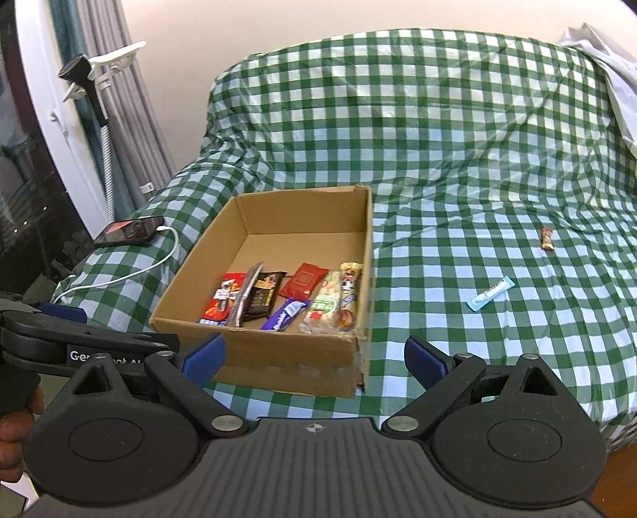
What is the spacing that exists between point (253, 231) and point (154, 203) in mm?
234

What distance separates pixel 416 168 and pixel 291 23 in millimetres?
598

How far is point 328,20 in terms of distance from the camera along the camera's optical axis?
2.187 feet

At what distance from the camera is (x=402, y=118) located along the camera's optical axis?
0.659m

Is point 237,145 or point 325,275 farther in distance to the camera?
point 237,145

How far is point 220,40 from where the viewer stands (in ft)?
2.454

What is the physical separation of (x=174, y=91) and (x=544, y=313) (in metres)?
1.279

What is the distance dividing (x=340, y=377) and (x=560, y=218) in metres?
0.621

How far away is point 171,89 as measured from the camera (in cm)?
88.7

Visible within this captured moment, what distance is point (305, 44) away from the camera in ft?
2.086

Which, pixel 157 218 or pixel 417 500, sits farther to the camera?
pixel 157 218

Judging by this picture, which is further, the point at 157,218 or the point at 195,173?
the point at 195,173

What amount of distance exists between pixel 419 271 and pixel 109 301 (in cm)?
52.6

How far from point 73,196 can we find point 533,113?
156.7 cm

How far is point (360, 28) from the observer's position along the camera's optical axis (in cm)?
66.7

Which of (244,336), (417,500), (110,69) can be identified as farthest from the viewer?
(110,69)

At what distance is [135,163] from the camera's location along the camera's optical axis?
0.828m

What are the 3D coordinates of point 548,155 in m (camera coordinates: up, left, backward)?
(0.294, -0.619, -0.573)

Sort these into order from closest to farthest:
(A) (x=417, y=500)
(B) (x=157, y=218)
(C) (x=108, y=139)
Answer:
(A) (x=417, y=500)
(B) (x=157, y=218)
(C) (x=108, y=139)

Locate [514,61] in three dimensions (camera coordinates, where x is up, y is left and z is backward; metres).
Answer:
(0.537, -0.520, -0.506)

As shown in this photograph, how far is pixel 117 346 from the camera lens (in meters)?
0.122

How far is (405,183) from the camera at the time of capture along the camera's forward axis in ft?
2.234

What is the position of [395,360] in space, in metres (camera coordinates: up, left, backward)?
(-0.130, -0.112, -0.390)
